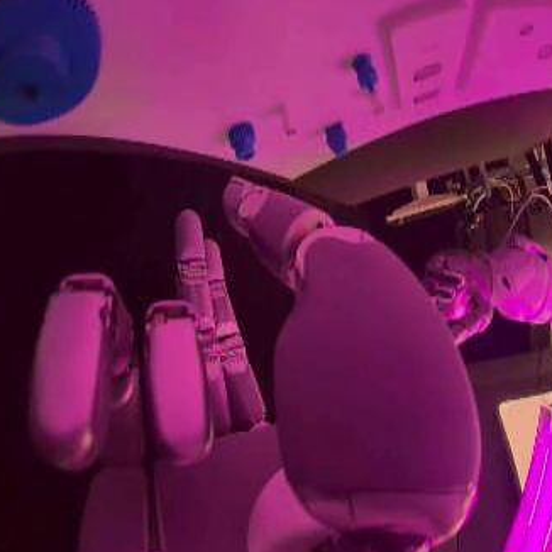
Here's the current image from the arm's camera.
Query: Give me the range from the camera to point (214, 112). I need it in centimetres. Round it.
Result: 14 cm.
Query: What is the depth value of point (195, 117) (centimetres)? Round it.
Result: 14 cm.
Query: Hey, which is nearer the camera, point (268, 83) or point (388, 124)?
Result: Point (268, 83).
Query: Depth to point (253, 132), please. I need it in centimetres. Round it.
Result: 17 cm.
Query: Depth reading at point (114, 77) (centimetres)? Round it.
Result: 8 cm.
Query: depth from camera for point (239, 144)
I need it in centimetres. Round it.
Result: 17 cm.
